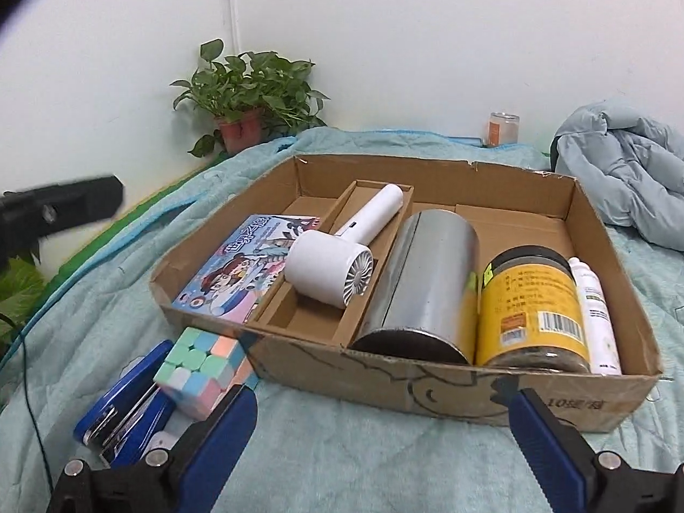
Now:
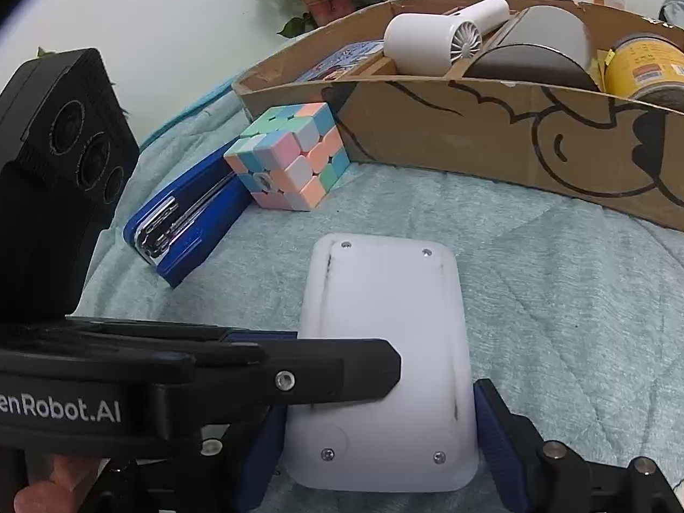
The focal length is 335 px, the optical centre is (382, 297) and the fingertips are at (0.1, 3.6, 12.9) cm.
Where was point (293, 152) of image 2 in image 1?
[214, 394]
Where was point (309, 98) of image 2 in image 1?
[222, 330]
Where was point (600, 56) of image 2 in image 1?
[480, 268]
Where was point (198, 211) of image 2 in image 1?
[135, 419]
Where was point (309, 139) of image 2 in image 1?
[226, 379]
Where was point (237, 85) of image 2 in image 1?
[153, 283]
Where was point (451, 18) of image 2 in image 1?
[347, 240]
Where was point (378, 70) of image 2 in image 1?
[281, 305]
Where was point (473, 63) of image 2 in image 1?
[361, 324]
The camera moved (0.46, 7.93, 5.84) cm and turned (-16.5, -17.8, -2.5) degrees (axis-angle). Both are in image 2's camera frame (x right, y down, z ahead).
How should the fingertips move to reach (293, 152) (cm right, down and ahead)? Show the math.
In image 1: (214, 394)
Lens distortion: too large to triangulate
Depth by eye: about 17.0 cm
Right of the camera: about -5.0 cm
Down from the camera: about -8.1 cm
From the fingertips = (right, down, depth) - fingertips = (-5.0, -8.1, 17.0) - (0.1, 3.6, 12.9) = (-5.1, -11.7, 4.1) cm
Is that point where the fingertips would close? no
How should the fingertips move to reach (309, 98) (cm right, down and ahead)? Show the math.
In image 1: (222, 330)
Lens distortion: too large to triangulate
Depth by eye: about 17.9 cm
Right of the camera: about -4.6 cm
Down from the camera: about -12.5 cm
From the fingertips = (right, down, depth) - fingertips = (-4.6, -12.5, 17.9) - (0.1, 3.6, 12.9) = (-4.7, -16.1, 5.0) cm
Is that point where the fingertips would close? no
